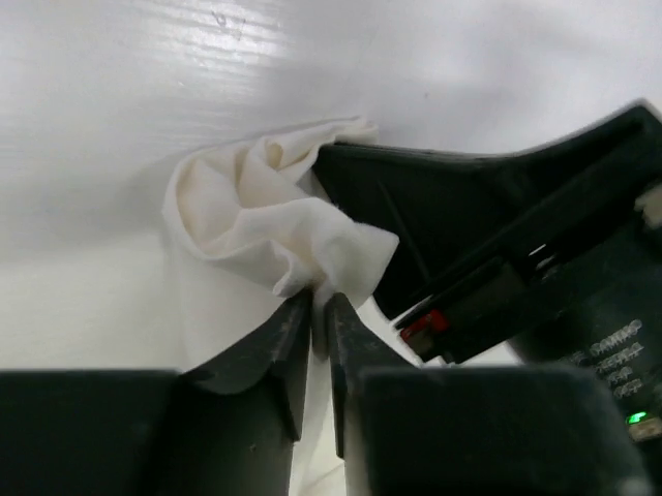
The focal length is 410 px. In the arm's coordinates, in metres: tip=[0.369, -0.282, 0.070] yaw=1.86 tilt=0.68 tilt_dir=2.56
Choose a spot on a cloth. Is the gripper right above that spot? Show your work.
Cloth: at (242, 214)
Spot straight below the gripper: (318, 297)
Error right in the image ≈ -0.016 m
Error up in the image ≈ 0.027 m
Image right, in the arm's axes = (cos(yaw), sin(yaw)) = (cos(1.86), sin(1.86)) = (-0.285, 0.958)
Image up, in the arm's axes = (-sin(yaw), cos(yaw)) = (-0.958, -0.285)
Move = error right × image right + error up × image up = -0.016 × (-0.285, 0.958) + 0.027 × (-0.958, -0.285) = (-0.021, -0.023) m
New position = tip + move = (0.369, -0.282) + (-0.021, -0.023) = (0.348, -0.305) m
Length of the move = √((-0.021)² + (-0.023)²) = 0.031 m
Lined up (within 0.02 m)? 0.031 ≥ 0.02, so no
